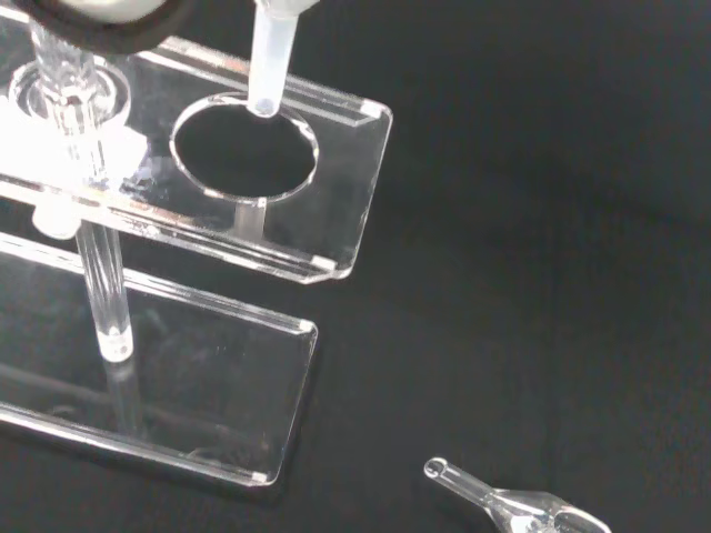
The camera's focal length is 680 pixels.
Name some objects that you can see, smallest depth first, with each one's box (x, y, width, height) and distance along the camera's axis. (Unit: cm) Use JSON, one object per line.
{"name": "clear glass tube", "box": [30, 21, 103, 341], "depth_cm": 21.2}
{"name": "clear acrylic rack", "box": [0, 0, 392, 486], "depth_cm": 36.2}

